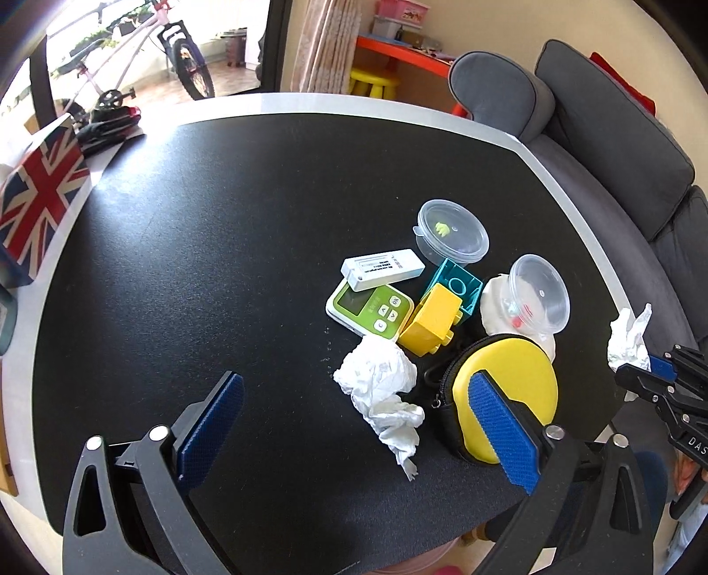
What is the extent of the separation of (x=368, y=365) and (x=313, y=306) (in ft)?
0.19

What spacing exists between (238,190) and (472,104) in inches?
23.73

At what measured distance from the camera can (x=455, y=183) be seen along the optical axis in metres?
0.27

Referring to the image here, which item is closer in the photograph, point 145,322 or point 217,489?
point 217,489

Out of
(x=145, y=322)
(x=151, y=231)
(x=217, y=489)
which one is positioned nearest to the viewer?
(x=217, y=489)

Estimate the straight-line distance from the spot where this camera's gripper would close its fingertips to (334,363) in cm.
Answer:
2.2

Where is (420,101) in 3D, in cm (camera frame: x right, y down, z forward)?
(34.8, -110.6, 118.8)

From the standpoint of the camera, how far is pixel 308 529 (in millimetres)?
101

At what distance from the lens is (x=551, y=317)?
165 millimetres

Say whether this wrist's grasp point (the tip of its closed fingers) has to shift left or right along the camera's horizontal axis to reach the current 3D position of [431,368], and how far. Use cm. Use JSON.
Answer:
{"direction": "right", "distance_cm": 4.4}

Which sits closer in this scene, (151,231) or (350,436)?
(350,436)

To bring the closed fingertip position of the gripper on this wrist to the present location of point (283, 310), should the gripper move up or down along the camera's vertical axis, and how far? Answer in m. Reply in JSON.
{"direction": "up", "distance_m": 0.029}

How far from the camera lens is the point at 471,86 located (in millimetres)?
448

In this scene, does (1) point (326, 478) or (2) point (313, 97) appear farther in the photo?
(2) point (313, 97)

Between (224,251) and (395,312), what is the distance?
4.79 inches

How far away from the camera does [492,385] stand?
9.4 centimetres

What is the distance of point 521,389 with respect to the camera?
0.401 ft

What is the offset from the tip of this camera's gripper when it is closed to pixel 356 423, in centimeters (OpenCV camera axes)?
(0.0, 3.1, 0.5)

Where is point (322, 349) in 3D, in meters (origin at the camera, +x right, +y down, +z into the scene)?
(-0.020, 0.028, 0.152)

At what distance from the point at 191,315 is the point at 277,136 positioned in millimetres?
218

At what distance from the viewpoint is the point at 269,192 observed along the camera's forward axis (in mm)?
204

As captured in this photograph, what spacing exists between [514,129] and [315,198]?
0.55m

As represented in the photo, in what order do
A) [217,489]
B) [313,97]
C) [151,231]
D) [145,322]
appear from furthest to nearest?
[313,97] > [151,231] > [145,322] > [217,489]

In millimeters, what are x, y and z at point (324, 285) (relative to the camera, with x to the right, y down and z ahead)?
(-21, -9, 172)

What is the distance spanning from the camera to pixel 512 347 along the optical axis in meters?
0.13

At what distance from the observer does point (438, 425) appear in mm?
142

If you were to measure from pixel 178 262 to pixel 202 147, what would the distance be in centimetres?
16.0
